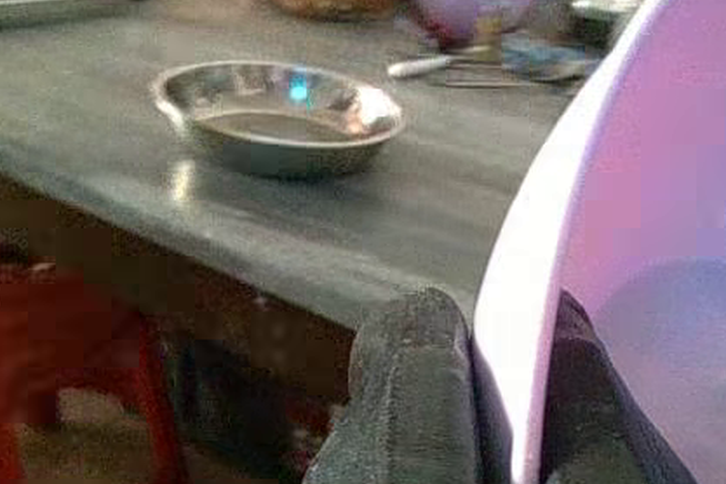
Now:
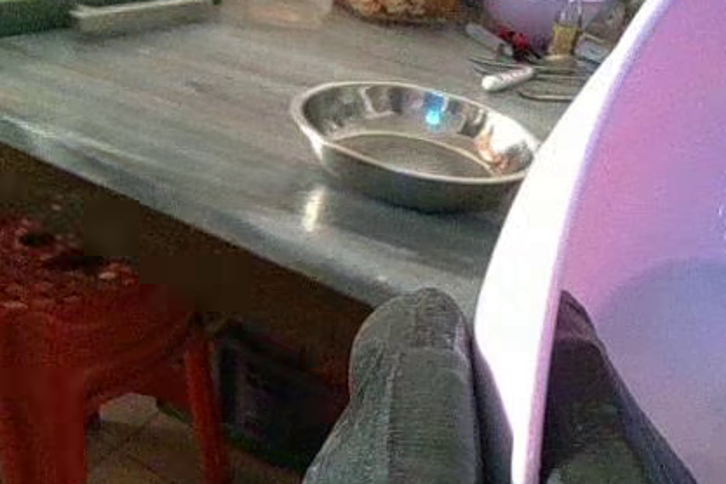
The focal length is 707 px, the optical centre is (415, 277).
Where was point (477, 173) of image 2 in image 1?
[338, 140]
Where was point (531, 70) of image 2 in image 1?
[448, 59]
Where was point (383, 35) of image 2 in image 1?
[305, 29]
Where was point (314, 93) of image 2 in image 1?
[181, 71]
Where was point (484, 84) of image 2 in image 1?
[391, 70]
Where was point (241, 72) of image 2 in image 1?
[140, 59]
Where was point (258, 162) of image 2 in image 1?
[123, 136]
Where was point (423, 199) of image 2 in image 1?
[273, 166]
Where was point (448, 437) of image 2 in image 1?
on the gripper
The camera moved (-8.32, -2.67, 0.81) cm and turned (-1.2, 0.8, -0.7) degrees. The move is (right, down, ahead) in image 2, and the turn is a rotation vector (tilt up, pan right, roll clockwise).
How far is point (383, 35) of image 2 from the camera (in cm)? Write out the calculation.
Same point in image 1: (305, 29)
Lens distortion: small
Corrected for the turn = (305, 29) rotated by (1.2, -0.8, 0.7) degrees = (297, 10)
Parallax in x = 297 − 383 = -86 px
Pixels from centre = 297 − 415 = -118 px
Depth = (focal length × move right − pixels from centre × move ahead) / parallax = (707 × (-8.32) − (-118) × 0.81) / (-86) = (-5882.24 − (-95.58)) / (-86) = -5786.66 / (-86) = 67.3 cm
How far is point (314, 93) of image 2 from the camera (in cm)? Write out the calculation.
Same point in image 1: (181, 71)
Lens distortion: small
Corrected for the turn = (181, 71) rotated by (1.2, -0.8, 0.7) degrees = (171, 51)
Parallax in x = 171 − 314 = -143 px
Pixels from centre = 171 − 415 = -244 px
Depth = (focal length × move right − pixels from centre × move ahead) / parallax = (707 × (-8.32) − (-244) × 0.81) / (-143) = (-5882.24 − (-197.64)) / (-143) = -5684.6 / (-143) = 39.8 cm
